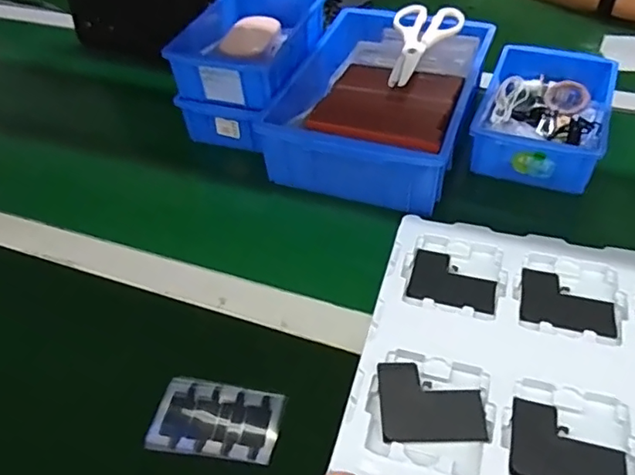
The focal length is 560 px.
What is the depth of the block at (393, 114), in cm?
60.5
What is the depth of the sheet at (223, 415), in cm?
44.0
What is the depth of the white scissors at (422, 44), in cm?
67.4
